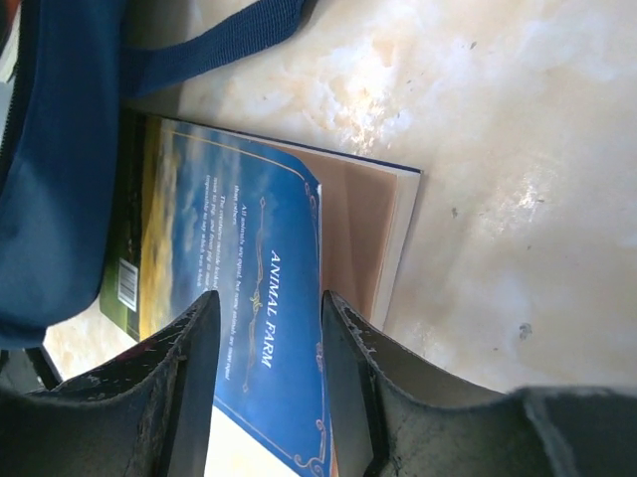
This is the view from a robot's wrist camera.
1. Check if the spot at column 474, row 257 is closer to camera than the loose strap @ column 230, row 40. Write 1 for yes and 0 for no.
1
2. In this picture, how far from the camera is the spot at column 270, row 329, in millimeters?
190
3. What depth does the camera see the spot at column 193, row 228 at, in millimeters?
215
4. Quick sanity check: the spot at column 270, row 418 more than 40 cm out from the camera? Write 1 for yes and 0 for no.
0
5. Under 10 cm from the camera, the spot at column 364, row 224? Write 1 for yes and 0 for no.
0
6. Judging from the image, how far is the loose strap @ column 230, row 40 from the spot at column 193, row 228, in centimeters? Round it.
9
